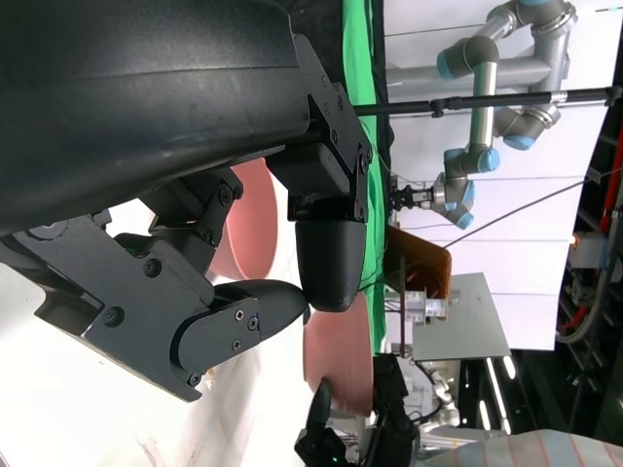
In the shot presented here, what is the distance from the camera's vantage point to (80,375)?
0.696 ft

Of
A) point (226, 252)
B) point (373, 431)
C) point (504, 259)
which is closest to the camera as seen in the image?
point (226, 252)

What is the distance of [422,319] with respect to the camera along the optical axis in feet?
3.76

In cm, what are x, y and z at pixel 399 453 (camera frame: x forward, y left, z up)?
(29.0, -6.3, -16.7)

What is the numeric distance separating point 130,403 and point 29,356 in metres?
0.09

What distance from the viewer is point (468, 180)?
135.3 centimetres

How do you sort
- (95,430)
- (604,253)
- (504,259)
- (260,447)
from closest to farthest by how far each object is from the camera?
(95,430), (260,447), (504,259), (604,253)

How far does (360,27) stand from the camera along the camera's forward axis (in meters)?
0.86

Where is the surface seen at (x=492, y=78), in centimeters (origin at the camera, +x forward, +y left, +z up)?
(130.9, -59.9, 53.2)

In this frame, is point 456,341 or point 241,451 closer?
point 241,451

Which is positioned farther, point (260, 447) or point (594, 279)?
point (594, 279)

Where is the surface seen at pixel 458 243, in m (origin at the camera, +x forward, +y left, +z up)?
(2.289, -0.839, -0.059)

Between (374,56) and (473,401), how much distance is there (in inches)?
222.06

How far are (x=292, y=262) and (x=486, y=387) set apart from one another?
19.122 ft

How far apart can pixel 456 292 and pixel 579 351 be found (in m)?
3.68

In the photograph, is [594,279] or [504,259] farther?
[594,279]

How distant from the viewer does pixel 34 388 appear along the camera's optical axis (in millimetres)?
186

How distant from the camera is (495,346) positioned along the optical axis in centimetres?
143.8

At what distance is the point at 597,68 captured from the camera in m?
1.81

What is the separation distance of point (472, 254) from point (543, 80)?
3.444 ft

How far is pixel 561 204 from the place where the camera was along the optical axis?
2087 mm

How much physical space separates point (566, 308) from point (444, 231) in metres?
3.78

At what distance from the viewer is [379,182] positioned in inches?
43.20
